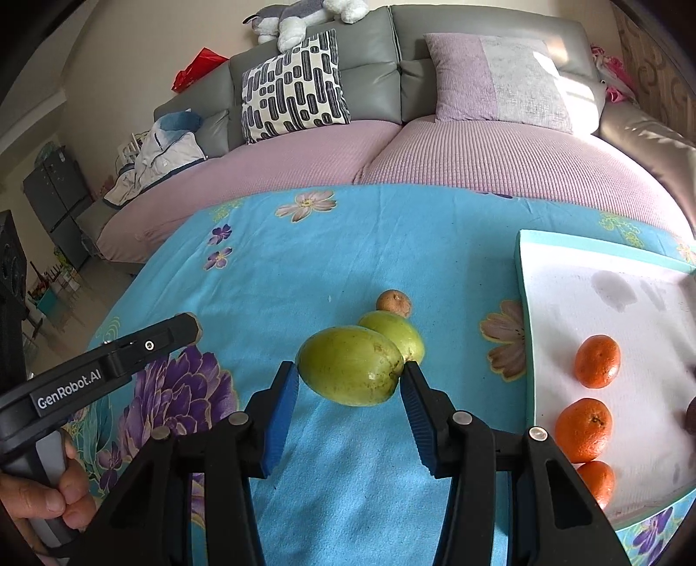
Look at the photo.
Find the distance between the green mango at (350, 366) and the camera.
a: 163 millimeters
b: 105 millimeters
b
Which is closer to where the photo was taken from, the small brown-orange fruit at (394, 303) or the patterned pillow at (294, 87)?
a: the small brown-orange fruit
b: the patterned pillow
a
How far is point (170, 187) from me, looking through this camera?
a: 788 millimeters
b: 359 millimeters
c: 1731 millimeters
d: 163 millimeters
a
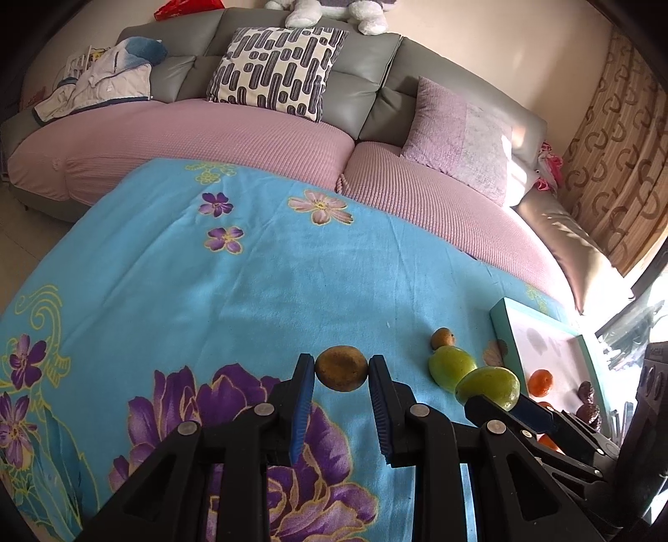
Find the distance between the round brown fruit at (341, 369) and the camera.
a: 389 millimeters
b: 212 millimeters
c: 116 millimeters
d: 712 millimeters
c
Which is closer to where the photo was taken from, the lilac pillow at (459, 134) or the held mango at (489, 386)?
a: the held mango
b: the lilac pillow
a
How far is point (508, 337) from me, looking through this camera?
a: 133 millimeters
b: 68 millimeters
c: 502 millimeters
d: 258 millimeters
d
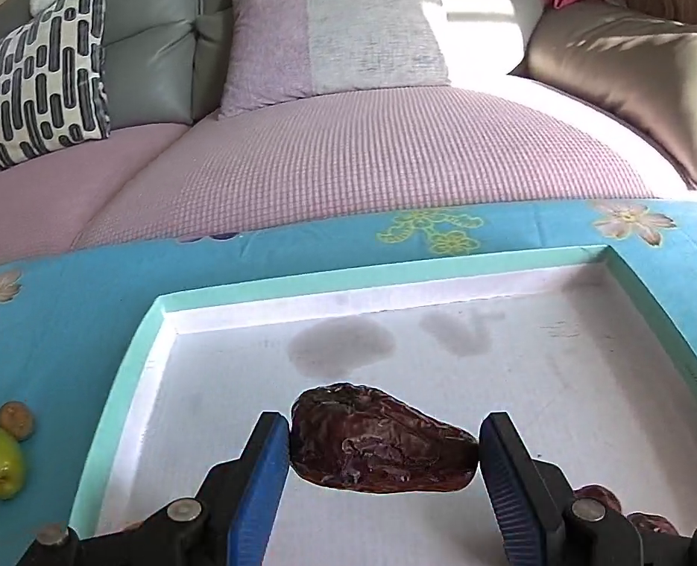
Find the distance between the date at (375, 450) and the camera.
a: 179 millimeters
b: 114 millimeters
b
Which is closer to where the photo was taken from, point (132, 220) or the tray at (382, 282)?
a: the tray at (382, 282)
b: point (132, 220)
a
How far is point (197, 261) from me, looking through this camera?
a: 354 millimeters
b: 164 millimeters
a
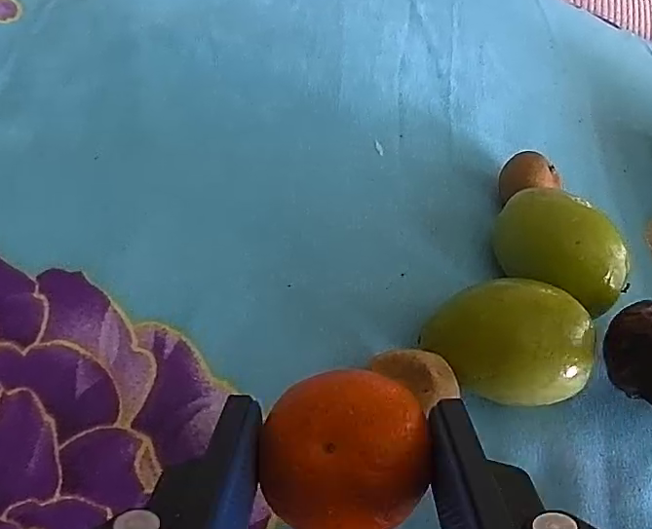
Find the distance between the blue floral cloth at (132, 113) and the camera.
a: 91 millimeters
b: 195 millimeters
c: 417 millimeters
b
Which is closer to where the photo was taken from, point (517, 406) or point (289, 66)?
a: point (289, 66)
b: point (517, 406)
b
How far is point (156, 352) from me, looking through this camera?
a: 58 millimeters
b: 93 millimeters
c: 150 millimeters
c
